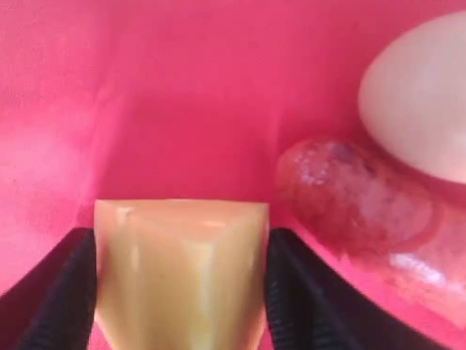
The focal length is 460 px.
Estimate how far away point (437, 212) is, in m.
0.11
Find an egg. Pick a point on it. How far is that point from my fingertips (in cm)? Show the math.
Where the fingertips would meet: pixel (184, 264), depth ≈ 12.0 cm
Egg: pixel (418, 101), depth ≈ 10.4 cm
Ahead = object depth - fingertip depth = 10.4 - 12.0 = -1.6 cm
Right of the fingertips ≈ 5.2 cm
Down from the fingertips ≈ -4.1 cm
Total distance = √(ahead² + right² + down²) = √((-1.6)² + 5.2² + (-4.1)²) = 6.8 cm
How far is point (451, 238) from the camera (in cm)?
10.6
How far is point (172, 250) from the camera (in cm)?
9.2
